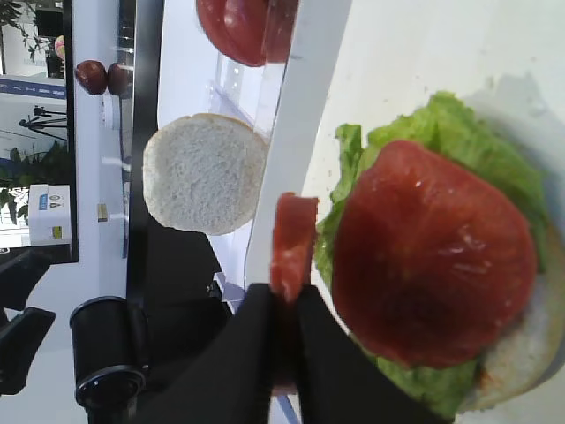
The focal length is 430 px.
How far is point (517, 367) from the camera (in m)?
0.12
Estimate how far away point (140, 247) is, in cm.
85.8
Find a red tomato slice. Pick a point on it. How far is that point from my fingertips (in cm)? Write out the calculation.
Where the fingertips would meet: at (284, 317), depth ≈ 11.9 cm
Red tomato slice: at (434, 255), depth ≈ 12.8 cm
Ahead = object depth - fingertip depth = 12.8 - 11.9 = 0.9 cm
Right of the fingertips ≈ 4.4 cm
Down from the fingertips ≈ -1.6 cm
Distance = sqrt(ahead^2 + right^2 + down^2) = sqrt(0.9^2 + 4.4^2 + (-1.6)^2) = 4.8 cm
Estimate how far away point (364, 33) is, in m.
0.21
